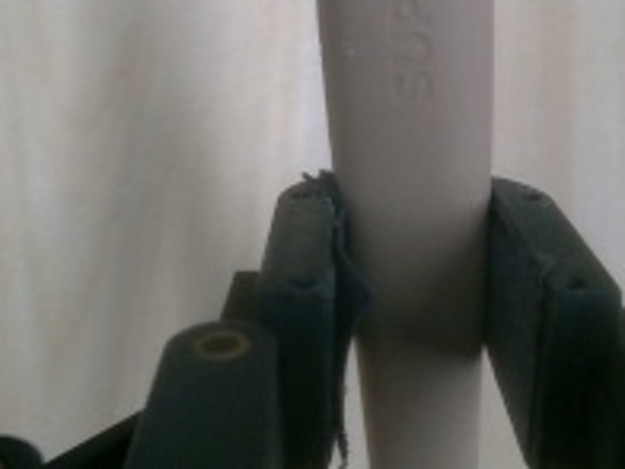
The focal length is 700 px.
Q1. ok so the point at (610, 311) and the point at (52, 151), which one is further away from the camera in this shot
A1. point at (52, 151)

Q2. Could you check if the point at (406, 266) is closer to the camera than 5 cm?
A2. Nope

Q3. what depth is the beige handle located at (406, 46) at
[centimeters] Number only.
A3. 8.6

